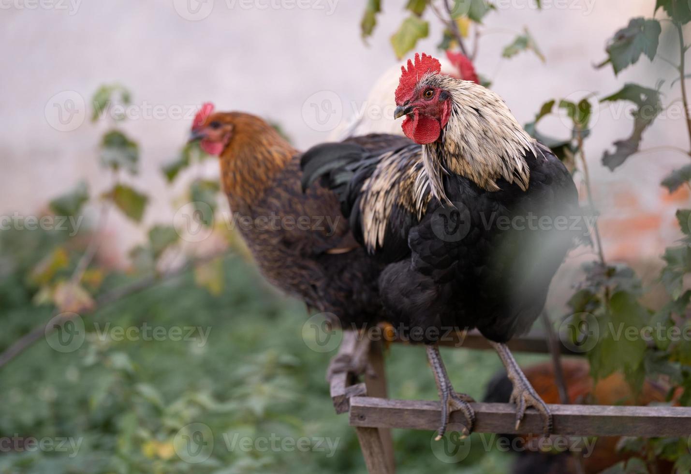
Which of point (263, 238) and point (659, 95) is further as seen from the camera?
point (263, 238)

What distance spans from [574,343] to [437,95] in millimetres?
1142

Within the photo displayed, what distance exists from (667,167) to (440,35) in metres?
3.10

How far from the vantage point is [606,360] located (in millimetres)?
1870

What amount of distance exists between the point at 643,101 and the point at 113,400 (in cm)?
371

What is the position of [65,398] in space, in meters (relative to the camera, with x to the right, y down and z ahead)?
(-2.15, 1.24, 4.45)

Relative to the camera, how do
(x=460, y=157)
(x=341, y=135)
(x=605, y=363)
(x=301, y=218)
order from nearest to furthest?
(x=460, y=157)
(x=605, y=363)
(x=301, y=218)
(x=341, y=135)

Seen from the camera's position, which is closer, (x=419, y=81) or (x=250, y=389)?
(x=419, y=81)

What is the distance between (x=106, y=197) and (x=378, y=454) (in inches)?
104

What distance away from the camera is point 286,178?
2578 mm

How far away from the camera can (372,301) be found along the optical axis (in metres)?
2.26

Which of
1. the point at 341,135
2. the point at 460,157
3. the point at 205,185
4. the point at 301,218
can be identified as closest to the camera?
the point at 460,157

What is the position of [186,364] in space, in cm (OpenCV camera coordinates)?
(-135, 108, 490)

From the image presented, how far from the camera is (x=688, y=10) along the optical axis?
1613mm

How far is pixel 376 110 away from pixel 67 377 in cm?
350

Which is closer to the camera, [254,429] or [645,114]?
[645,114]

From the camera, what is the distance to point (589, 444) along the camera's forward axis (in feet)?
7.79

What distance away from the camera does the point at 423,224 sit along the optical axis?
67.2 inches

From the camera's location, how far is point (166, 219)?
638 centimetres

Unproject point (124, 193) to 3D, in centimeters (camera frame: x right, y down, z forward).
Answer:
(-138, -27, 362)

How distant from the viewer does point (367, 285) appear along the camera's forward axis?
7.39 ft

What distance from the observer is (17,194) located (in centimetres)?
641

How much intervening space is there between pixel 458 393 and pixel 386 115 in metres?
1.38
